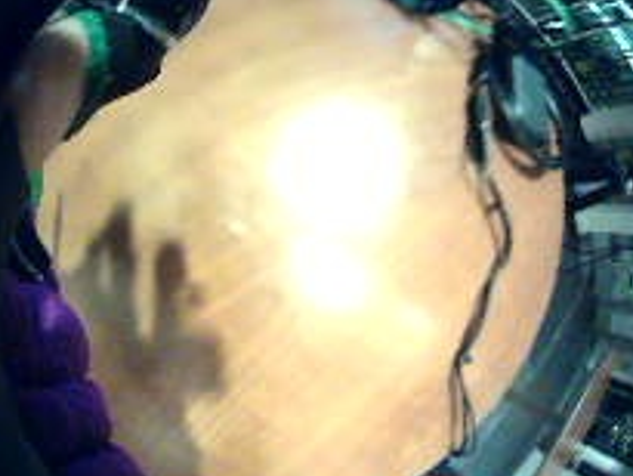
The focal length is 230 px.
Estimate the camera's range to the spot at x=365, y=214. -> 14.9 cm.
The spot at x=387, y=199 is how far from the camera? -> 15.5 cm.
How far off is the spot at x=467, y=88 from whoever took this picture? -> 18.6 cm.
